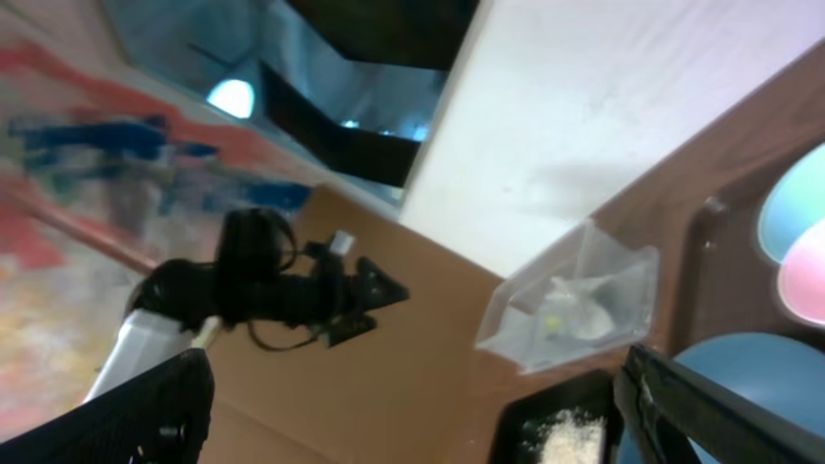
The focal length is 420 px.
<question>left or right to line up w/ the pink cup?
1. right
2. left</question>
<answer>1</answer>
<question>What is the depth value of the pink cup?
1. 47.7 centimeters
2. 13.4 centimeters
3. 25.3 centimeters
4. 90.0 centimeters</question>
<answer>3</answer>
